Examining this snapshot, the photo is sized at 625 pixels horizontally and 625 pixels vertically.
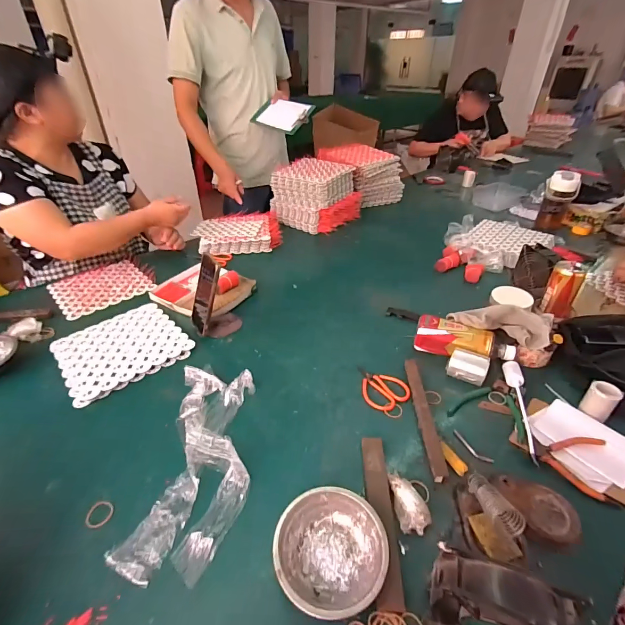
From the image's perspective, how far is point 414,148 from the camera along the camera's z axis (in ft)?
7.722

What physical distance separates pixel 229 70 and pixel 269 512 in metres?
1.442

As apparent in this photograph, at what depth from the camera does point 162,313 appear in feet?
2.660

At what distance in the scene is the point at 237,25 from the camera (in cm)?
123.0

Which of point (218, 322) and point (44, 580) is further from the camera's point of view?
point (218, 322)

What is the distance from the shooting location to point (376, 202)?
1.456 m

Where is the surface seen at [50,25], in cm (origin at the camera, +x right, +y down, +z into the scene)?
(-124.3, -136.1, 165.0)

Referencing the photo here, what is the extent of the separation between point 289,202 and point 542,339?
895 mm

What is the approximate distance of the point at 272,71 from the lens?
4.442 ft

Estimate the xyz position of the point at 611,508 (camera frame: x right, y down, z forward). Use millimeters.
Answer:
(402, 263, 467)

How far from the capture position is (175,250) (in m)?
1.054

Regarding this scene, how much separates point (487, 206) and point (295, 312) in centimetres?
107.8

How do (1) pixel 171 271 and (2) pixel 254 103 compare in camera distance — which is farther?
(2) pixel 254 103

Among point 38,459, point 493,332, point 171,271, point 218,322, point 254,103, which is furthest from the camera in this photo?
point 254,103

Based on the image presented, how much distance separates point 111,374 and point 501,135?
270.8cm

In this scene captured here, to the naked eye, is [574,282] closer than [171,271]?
Yes

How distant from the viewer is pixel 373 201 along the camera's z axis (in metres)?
1.444

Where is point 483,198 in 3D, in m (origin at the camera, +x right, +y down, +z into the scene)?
(0.744, -0.494, 1.510)

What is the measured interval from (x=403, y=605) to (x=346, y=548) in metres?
0.081

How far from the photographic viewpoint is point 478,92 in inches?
83.65

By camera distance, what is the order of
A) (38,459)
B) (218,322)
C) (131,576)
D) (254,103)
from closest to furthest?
(131,576) < (38,459) < (218,322) < (254,103)

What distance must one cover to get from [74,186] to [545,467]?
124.6 cm

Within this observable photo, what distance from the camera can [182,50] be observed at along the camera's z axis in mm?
1189
